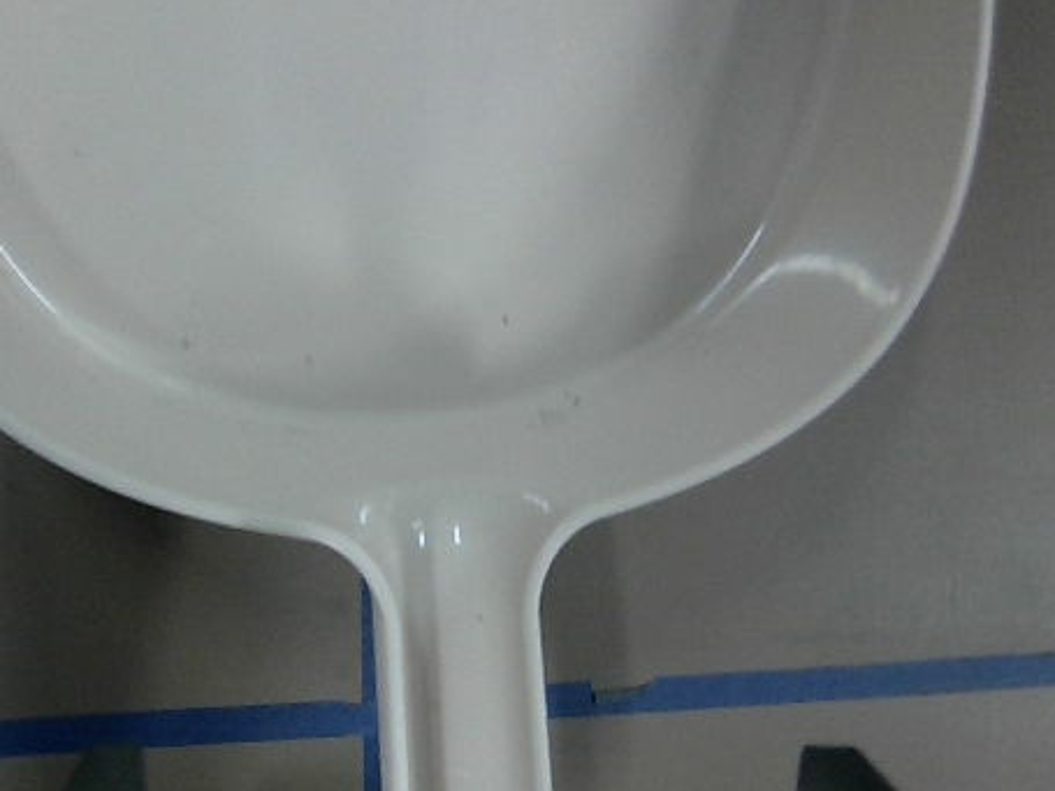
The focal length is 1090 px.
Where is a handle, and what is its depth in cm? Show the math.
Pixel: (467, 766)
Opposite edges: (384, 789), (551, 784)
Apparent span = sqrt((551 - 384)**2 + (789 - 784)**2) = 167 px
True span ~ 3.0 cm
Distance from the camera = focal length * true span / apparent span = 1090 * 3.0 / 167 = 19.6 cm
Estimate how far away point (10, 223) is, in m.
0.230
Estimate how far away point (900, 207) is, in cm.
21.8
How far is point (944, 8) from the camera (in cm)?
21.6
